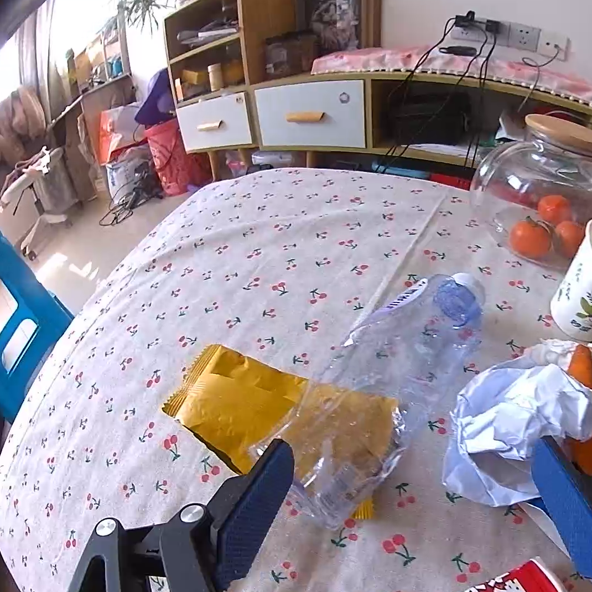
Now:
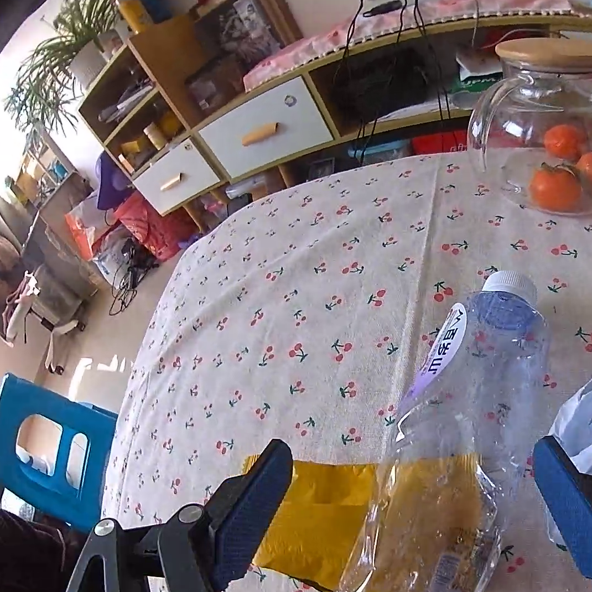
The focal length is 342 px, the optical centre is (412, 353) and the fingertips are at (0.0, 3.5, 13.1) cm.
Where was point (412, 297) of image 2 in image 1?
[387, 276]
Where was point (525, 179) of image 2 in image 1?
[510, 225]
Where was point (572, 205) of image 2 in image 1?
[539, 255]
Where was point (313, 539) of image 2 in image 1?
[243, 417]
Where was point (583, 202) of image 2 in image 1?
[550, 256]
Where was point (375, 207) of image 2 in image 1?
[383, 206]
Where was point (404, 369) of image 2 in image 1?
[362, 322]
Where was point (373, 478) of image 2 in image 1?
[309, 389]
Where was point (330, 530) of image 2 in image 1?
[261, 412]
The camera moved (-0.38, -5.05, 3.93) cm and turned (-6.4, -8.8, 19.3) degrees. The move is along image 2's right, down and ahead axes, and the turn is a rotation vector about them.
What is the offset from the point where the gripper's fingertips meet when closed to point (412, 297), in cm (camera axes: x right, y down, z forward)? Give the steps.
In image 1: (387, 276)
Lens distortion: small
With the camera's turn undone = (387, 276) rotated by (6.4, 8.8, -19.3) degrees = (408, 240)
Parallax in y = 240 - 297 = -57 px
Pixels from centre = 240 - 353 = -113 px
Depth = (focal length · move down - pixels from centre · move ahead) / parallax = (342 · (-5.05) - (-113) · 3.93) / (-57) = (-1727.1 - (-444.09)) / (-57) = -1283.01 / (-57) = 22.5 cm
Right of the camera = (x - centre x) · depth / focal length = (412 - 412) · 22.5 / 342 = 0.0 cm
Down from the camera = (y - centre y) · depth / focal length = (297 - 353) · 22.5 / 342 = -3.7 cm
Offset = (right, down, depth) - fingertips = (0.0, -3.7, 22.5) - (0.0, 3.5, 13.1) = (0.0, -7.2, 9.4) cm
If I closed now, would that point be between the fingertips? no
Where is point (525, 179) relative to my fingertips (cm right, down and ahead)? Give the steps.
In image 1: (510, 225)
Lens distortion: too large to triangulate
Estimated depth ≈ 22.2 cm
Right of the camera ≈ 8.5 cm
Down from the camera ≈ -13.0 cm
Offset = (right, down, depth) - fingertips = (8.5, -13.0, 22.2) - (0.0, 3.5, 13.1) = (8.5, -16.5, 9.1) cm
If I closed now, would that point be between the fingertips? no
